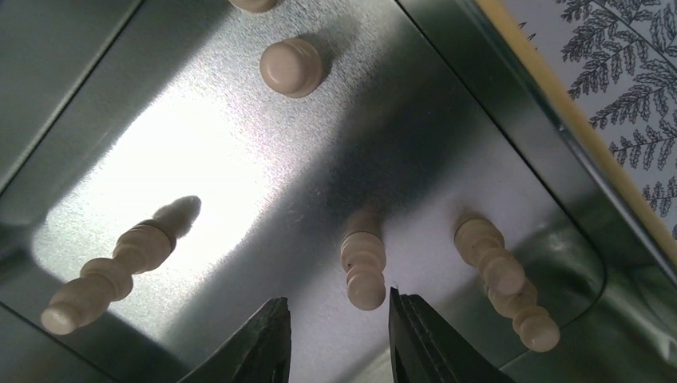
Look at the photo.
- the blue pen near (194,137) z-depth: blue pen not found
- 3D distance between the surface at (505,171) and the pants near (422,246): no pants in this image
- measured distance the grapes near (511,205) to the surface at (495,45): no grapes in view
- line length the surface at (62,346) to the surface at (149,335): 3.8 centimeters
